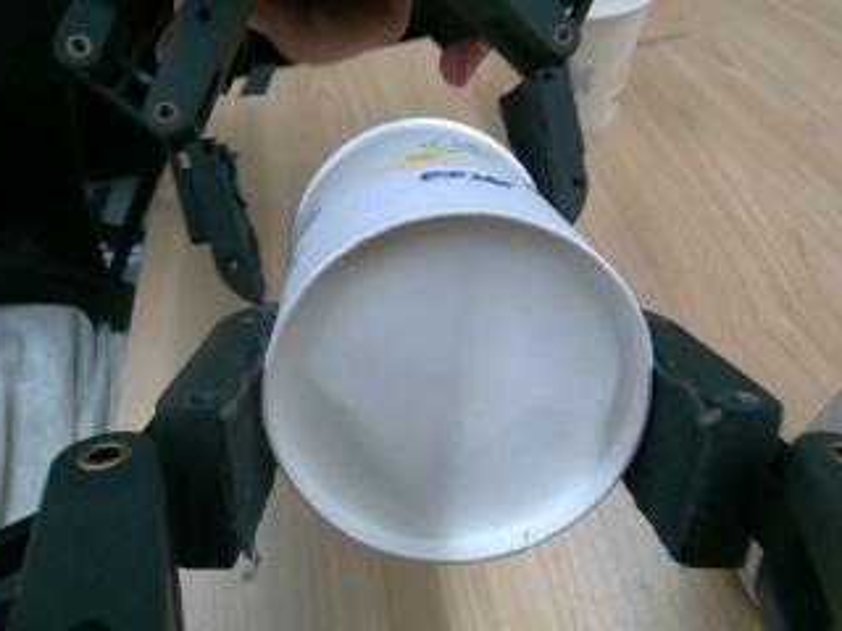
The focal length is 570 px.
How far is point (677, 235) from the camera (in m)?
0.298
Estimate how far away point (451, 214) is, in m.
0.068
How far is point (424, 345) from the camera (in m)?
0.074
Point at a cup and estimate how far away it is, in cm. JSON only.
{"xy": [459, 361], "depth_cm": 7.5}
